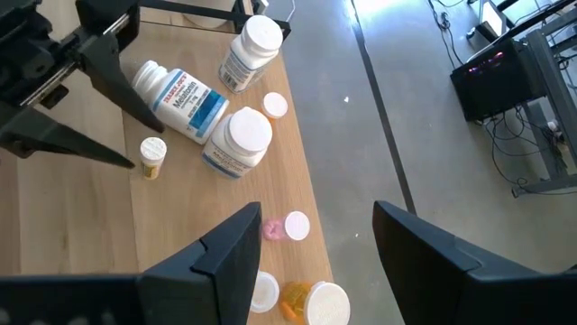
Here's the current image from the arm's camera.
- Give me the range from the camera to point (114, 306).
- Roughly 35 millimetres from the viewpoint.
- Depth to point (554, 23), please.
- Roughly 2229 millimetres from the viewpoint.
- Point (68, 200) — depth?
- About 364 millimetres.
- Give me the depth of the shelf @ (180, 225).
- It's about 281 millimetres away.
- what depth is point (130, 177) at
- Maybe 271 millimetres.
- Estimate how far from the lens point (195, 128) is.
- Approximately 271 millimetres.
